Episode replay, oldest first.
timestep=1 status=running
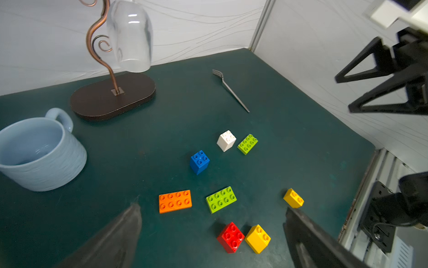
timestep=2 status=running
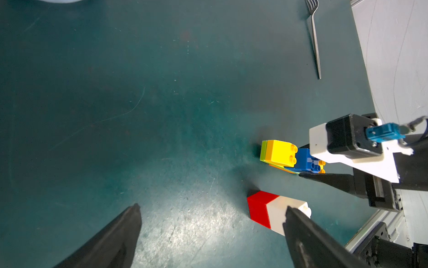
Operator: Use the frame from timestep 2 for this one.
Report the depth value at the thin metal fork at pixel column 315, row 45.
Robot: Approximately 15.5 inches
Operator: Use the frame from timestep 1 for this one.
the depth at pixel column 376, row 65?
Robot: Approximately 9.8 inches
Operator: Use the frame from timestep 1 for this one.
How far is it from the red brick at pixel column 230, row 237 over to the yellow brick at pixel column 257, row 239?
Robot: Approximately 2.4 inches
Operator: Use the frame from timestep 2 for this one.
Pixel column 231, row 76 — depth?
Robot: Approximately 10.0 inches
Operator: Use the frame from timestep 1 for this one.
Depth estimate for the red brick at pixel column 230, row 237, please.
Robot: Approximately 10.7 inches
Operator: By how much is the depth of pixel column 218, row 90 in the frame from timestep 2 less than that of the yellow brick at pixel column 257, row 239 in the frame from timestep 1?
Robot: 2.1 inches
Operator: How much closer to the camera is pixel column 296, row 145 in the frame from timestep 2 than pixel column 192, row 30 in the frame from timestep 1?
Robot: 10.0 inches
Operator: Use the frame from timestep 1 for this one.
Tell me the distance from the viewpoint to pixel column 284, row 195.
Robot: Approximately 15.2 inches
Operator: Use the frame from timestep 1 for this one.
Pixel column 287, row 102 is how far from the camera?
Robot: Approximately 24.4 inches
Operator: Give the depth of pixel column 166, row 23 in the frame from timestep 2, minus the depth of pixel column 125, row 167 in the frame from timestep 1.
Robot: -5.0 inches
